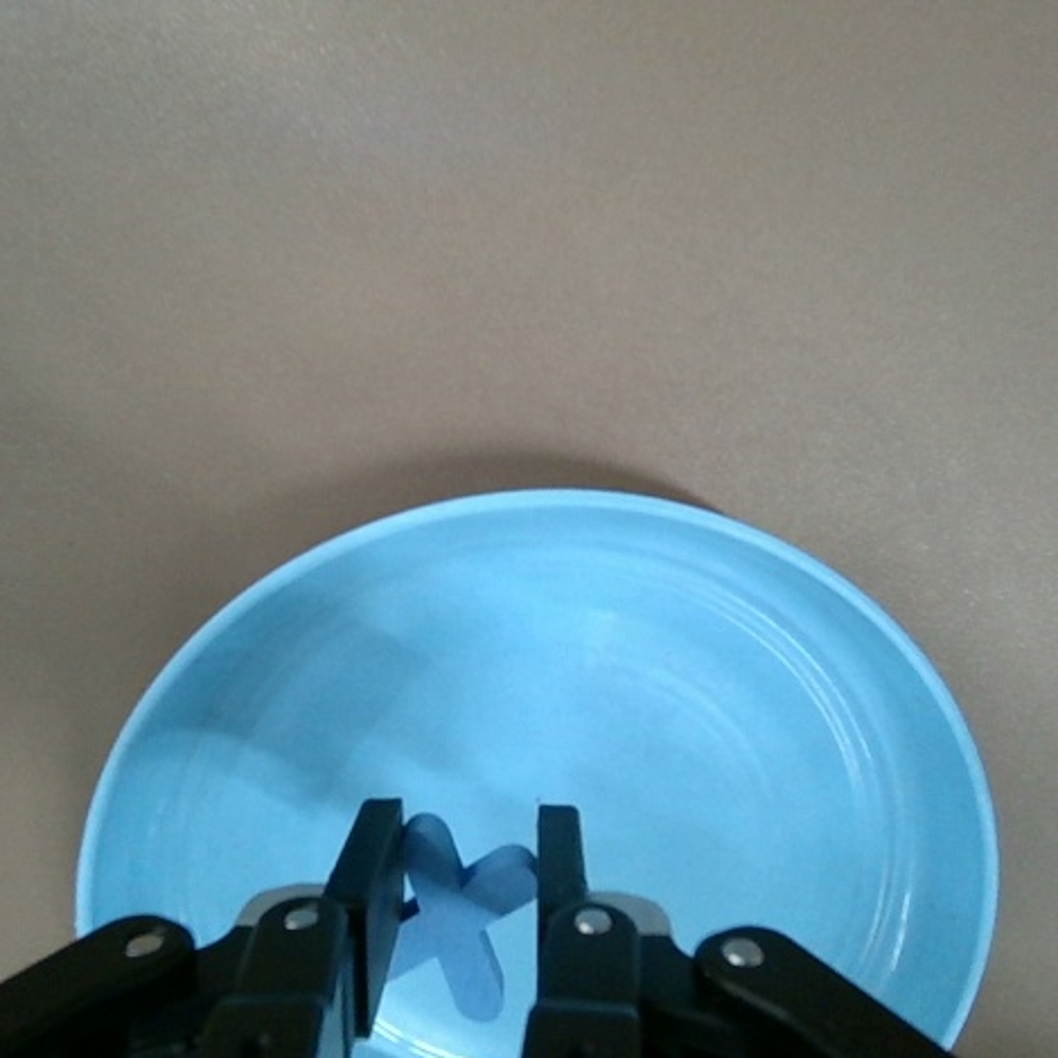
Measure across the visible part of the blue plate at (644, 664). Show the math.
True span: about 17.2 cm
Edges: (153, 686), (989, 795)
Span in pixels = sqrt((989 - 153)^2 + (795 - 686)^2) = 843 px
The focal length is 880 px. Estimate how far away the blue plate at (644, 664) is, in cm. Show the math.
Distance = focal length * true span / span in pixels = 880 * 17.2 / 843 = 18.0 cm
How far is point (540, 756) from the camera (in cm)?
19.9
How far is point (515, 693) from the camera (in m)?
0.195
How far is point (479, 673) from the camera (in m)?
0.194
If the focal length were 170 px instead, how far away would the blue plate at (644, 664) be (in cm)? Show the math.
Distance = focal length * true span / span in pixels = 170 * 17.2 / 843 = 3.5 cm
